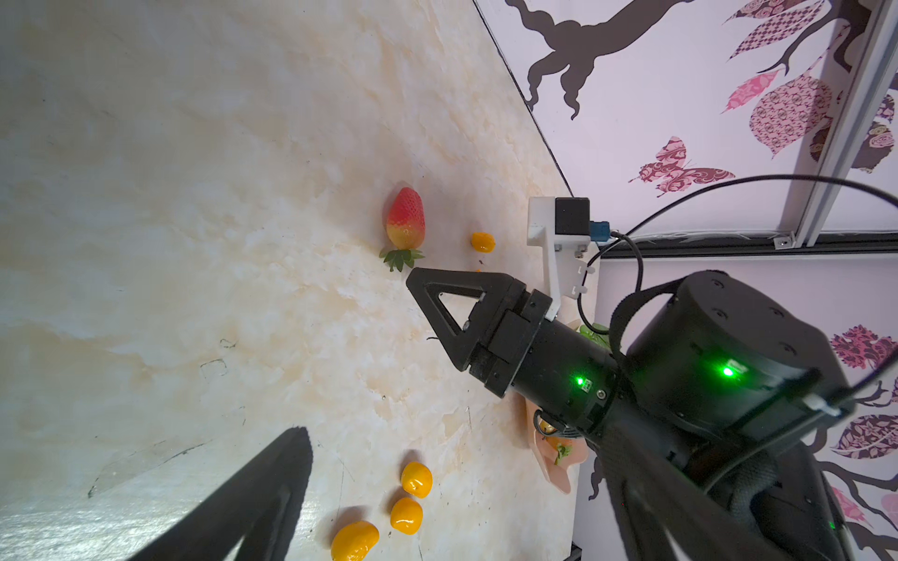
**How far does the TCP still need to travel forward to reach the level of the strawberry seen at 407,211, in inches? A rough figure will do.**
about 8in

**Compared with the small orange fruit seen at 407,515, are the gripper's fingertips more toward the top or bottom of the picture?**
top

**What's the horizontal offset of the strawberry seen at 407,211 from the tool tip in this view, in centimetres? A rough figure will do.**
left: 4cm

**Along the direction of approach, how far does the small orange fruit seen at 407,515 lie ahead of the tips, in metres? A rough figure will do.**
about 0.10m

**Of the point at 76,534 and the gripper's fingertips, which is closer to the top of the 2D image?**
the gripper's fingertips

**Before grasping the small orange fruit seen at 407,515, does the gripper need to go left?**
yep

